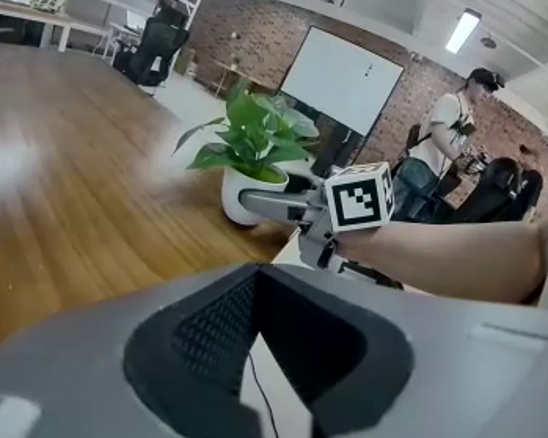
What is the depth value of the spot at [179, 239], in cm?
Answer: The depth is 31 cm.
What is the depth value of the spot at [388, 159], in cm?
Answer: The depth is 374 cm.
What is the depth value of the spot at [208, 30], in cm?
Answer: The depth is 413 cm.
